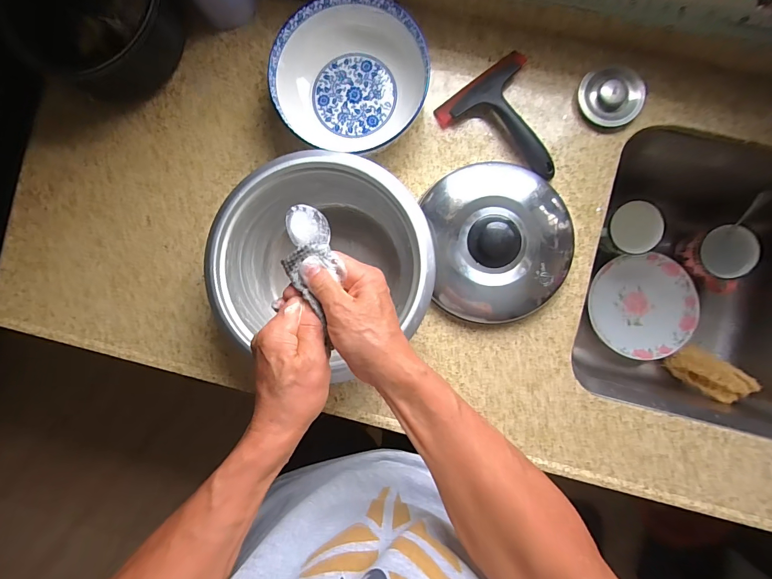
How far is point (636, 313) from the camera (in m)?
0.705
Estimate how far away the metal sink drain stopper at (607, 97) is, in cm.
53.1
